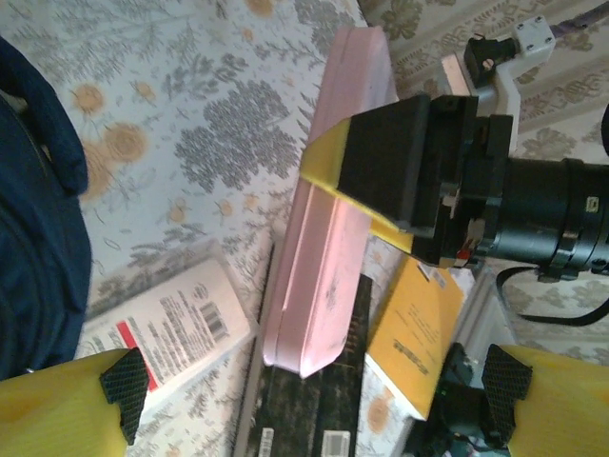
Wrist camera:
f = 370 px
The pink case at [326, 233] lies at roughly 19.0 cm from the camera.
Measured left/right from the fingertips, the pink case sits 0.8 cm right.
